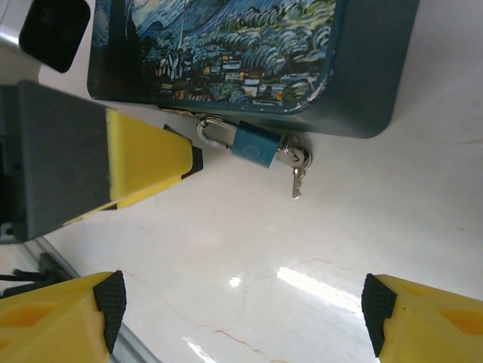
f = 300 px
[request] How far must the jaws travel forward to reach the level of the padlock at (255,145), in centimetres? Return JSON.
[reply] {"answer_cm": 9.6}
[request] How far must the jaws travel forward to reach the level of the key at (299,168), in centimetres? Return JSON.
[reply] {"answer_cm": 9.1}
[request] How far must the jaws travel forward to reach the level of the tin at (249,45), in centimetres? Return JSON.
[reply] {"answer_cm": 4.6}
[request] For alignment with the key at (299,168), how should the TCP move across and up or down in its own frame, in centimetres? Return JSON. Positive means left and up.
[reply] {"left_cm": -3.2, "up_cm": 0.1}
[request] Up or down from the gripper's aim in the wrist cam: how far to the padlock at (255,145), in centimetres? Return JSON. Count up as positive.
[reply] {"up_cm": 1.3}
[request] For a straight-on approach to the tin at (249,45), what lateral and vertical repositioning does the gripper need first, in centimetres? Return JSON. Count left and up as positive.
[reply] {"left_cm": -0.2, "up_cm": 6.8}
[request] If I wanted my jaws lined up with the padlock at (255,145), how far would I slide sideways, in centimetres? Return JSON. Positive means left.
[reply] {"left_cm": -0.7}
